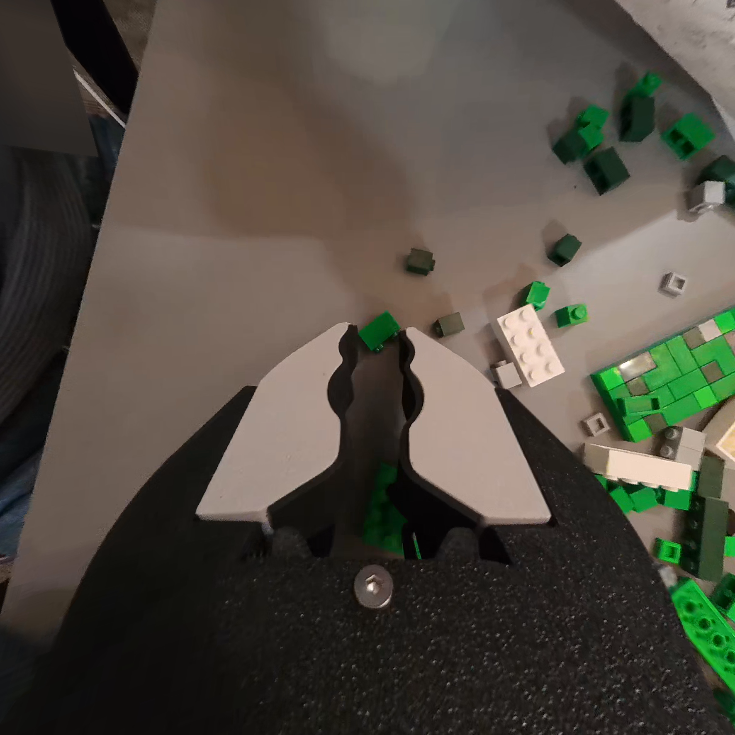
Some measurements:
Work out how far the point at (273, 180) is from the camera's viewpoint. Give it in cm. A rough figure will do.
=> 15
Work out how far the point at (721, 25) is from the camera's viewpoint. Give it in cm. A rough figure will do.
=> 8
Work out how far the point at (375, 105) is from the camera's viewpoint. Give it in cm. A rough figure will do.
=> 15
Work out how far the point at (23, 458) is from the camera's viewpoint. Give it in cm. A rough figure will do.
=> 25
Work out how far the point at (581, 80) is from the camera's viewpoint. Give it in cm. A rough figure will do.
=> 15
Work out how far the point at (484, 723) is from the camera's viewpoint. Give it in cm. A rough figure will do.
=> 4
